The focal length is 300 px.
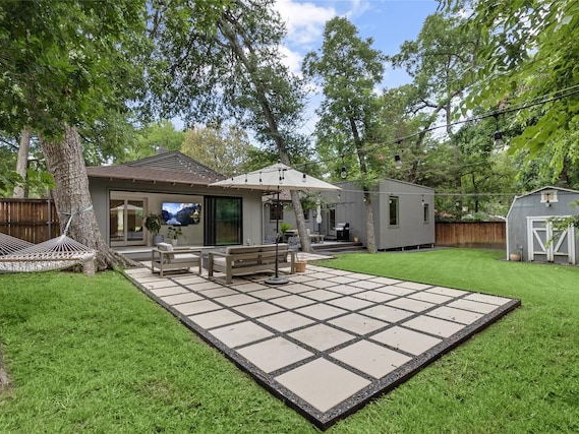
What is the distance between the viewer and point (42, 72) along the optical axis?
2327mm

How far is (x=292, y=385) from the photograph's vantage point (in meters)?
2.40

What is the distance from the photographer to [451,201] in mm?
18148

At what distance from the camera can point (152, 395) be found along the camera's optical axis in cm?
229

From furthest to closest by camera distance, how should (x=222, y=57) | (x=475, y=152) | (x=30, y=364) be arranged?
(x=475, y=152), (x=222, y=57), (x=30, y=364)

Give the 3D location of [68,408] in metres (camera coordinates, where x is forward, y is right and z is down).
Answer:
(2.14, -1.55, 1.35)

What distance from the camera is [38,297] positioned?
455cm

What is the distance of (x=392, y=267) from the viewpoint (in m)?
8.14

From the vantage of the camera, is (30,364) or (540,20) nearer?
(540,20)

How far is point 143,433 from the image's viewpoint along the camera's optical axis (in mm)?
1900

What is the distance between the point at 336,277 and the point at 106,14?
18.9ft

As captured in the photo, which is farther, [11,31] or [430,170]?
[430,170]

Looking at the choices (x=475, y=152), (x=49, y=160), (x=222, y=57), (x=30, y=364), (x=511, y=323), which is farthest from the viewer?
(x=475, y=152)

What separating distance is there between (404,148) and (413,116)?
2.36 m

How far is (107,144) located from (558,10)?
9.45 meters

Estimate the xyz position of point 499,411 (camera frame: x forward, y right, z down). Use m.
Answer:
(2.10, 1.50, 1.39)

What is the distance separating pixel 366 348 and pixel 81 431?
2401 mm

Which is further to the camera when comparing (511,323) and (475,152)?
(475,152)

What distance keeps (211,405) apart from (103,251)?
6.39 m

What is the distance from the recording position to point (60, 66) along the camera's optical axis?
2.45 m

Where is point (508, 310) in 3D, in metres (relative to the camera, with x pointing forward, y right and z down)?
(4.31, 3.20, 1.37)

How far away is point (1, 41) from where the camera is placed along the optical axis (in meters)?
2.17

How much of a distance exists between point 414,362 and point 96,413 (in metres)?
2.57
